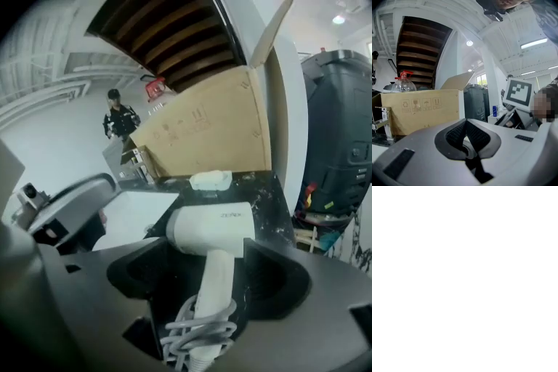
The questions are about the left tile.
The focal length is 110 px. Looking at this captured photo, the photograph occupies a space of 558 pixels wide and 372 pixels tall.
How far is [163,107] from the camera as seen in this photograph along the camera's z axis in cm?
30.1

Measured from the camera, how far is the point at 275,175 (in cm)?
25.4

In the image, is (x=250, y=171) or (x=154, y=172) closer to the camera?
(x=250, y=171)

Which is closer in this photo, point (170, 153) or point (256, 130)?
point (256, 130)

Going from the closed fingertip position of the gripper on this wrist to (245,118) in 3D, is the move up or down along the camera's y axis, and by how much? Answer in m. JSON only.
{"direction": "up", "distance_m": 0.222}

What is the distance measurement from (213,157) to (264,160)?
164 millimetres

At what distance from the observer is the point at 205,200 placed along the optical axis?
0.282 metres

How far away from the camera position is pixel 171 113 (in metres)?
0.303

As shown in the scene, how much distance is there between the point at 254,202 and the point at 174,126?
1.057 feet

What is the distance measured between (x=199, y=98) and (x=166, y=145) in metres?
0.210

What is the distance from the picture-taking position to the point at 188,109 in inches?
10.72

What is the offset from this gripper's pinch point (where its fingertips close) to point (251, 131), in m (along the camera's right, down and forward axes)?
(0.157, -0.196, 0.131)

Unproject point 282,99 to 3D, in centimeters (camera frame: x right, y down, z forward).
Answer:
(40.8, -39.3, 29.3)

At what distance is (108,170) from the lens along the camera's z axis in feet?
3.839

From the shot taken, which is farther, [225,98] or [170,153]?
[170,153]

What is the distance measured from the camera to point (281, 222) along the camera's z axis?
14.3 centimetres

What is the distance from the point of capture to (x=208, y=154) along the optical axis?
13.85 inches

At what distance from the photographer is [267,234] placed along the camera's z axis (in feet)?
0.463

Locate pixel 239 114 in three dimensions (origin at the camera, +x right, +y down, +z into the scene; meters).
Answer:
(0.127, -0.180, 0.223)

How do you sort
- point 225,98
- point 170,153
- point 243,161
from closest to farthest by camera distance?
point 225,98 < point 243,161 < point 170,153

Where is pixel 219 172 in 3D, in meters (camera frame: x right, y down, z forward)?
(0.099, -0.041, 0.319)

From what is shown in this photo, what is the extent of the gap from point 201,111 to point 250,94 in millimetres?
130

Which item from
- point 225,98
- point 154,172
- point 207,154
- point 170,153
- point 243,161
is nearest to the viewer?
point 225,98

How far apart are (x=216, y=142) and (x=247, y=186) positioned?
0.158 m

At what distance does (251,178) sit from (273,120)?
594 mm

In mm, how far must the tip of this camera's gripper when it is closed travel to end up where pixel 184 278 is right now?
70

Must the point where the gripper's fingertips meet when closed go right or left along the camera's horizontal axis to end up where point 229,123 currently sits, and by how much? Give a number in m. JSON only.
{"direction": "right", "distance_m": 0.099}
